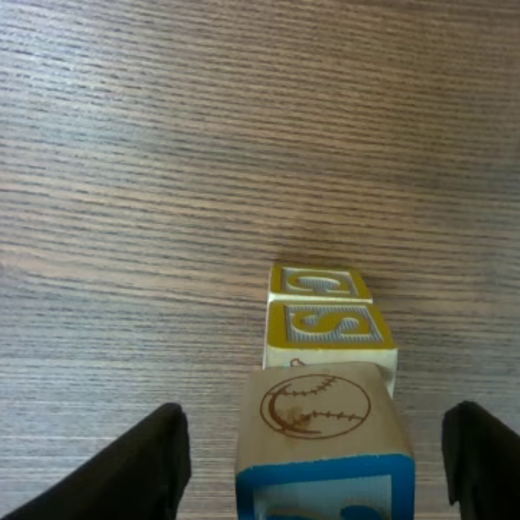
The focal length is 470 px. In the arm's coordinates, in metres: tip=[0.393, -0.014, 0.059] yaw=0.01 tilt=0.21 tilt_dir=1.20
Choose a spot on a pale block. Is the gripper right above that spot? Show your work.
Pale block: at (301, 282)
Where the gripper would land: (318, 427)
Offset right in the picture ≈ -0.001 m
Offset up in the picture ≈ 0.013 m
Picture right, in the arm's axes = (cos(yaw), sin(yaw)) = (cos(0.01), sin(0.01)) = (1.000, 0.010)
Picture up, in the arm's axes = (-sin(yaw), cos(yaw)) = (-0.010, 1.000)
Move = offset right * picture right + offset up * picture up = -0.001 * (1.000, 0.010) + 0.013 * (-0.010, 1.000) = (-0.001, 0.013) m
Target = tip + move = (0.393, -0.014) + (-0.001, 0.013) = (0.392, -0.001) m
Distance to move = sqrt((-0.001)^2 + 0.013^2) = 0.013 m
Lined up (within 0.02 m)? 0.013 < 0.02, so yes
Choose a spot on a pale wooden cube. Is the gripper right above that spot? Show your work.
Pale wooden cube: at (324, 460)
Where the gripper would land: (318, 427)
Offset right in the picture ≈ 0.000 m
Offset up in the picture ≈ 0.007 m (as if seen from straight overhead; perspective puts the point's pixel below the landing spot)
Picture right, in the arm's axes = (cos(yaw), sin(yaw)) = (cos(0.01), sin(0.01)) = (1.000, 0.010)
Picture up, in the arm's axes = (-sin(yaw), cos(yaw)) = (-0.010, 1.000)
Move = offset right * picture right + offset up * picture up = 0.000 * (1.000, 0.010) + 0.007 * (-0.010, 1.000) = (0.000, 0.007) m
Target = tip + move = (0.393, -0.014) + (0.000, 0.007) = (0.393, -0.007) m
Distance to move = sqrt(0.000^2 + 0.007^2) = 0.007 m
Lined up (within 0.02 m)? 0.007 < 0.02, so yes
